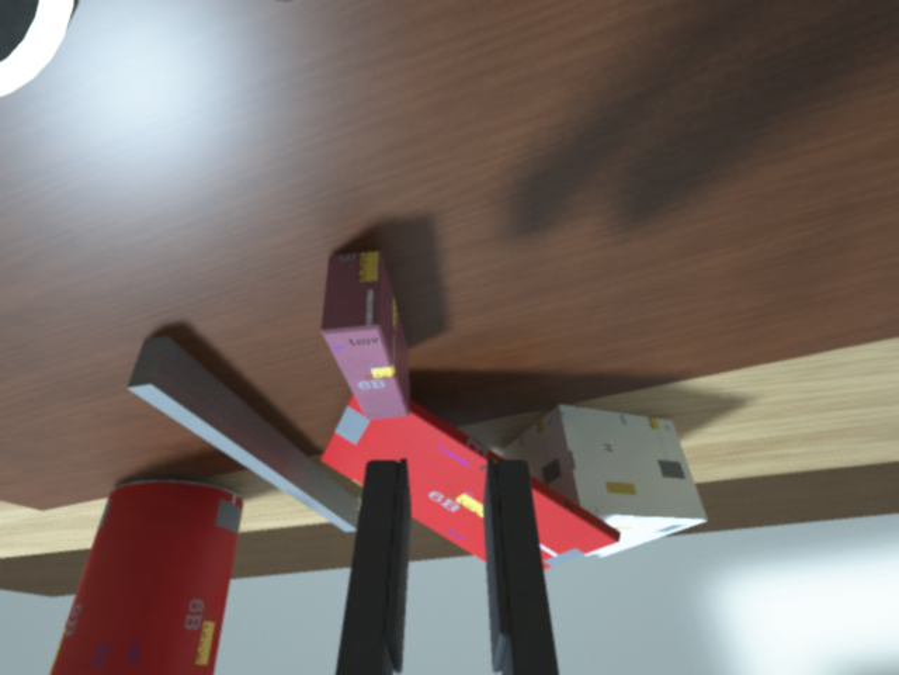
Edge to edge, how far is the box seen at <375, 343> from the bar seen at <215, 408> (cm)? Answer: 6.3cm.
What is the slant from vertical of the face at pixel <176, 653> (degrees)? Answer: 0 deg.
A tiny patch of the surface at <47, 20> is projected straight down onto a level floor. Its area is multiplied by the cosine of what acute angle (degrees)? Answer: 0 deg.
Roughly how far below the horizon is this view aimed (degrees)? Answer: 35 deg.
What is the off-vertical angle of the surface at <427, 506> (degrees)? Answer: 62 deg.
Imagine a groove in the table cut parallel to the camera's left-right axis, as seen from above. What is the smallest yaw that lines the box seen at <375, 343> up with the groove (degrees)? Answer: 86 deg.
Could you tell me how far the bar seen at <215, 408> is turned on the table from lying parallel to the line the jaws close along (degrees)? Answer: 80 deg.
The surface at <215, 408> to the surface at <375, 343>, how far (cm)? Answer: 9.6cm.
